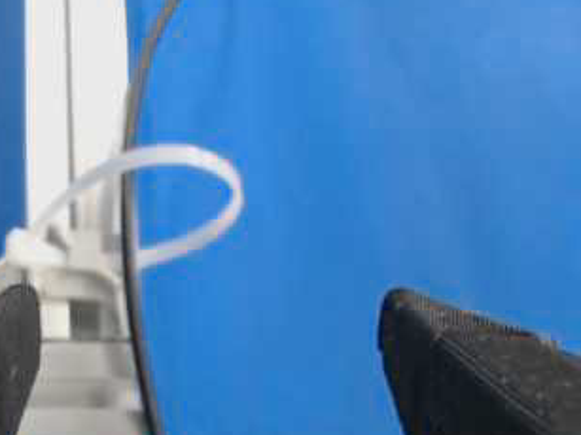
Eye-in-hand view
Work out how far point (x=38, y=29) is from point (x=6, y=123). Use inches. Roughly 1.2 inches in a straight line.
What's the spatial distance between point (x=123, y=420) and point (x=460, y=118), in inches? Looks like 6.9 inches.
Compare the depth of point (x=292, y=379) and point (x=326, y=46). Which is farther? Point (x=326, y=46), I'd say.
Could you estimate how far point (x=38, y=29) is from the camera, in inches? It's about 14.0 inches away.
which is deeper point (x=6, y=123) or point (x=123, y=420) Point (x=6, y=123).
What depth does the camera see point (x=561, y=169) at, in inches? About 16.0 inches from the camera.
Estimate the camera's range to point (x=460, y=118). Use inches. Maybe 16.1 inches.
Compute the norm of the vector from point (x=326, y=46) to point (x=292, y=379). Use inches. Close to 5.1 inches.
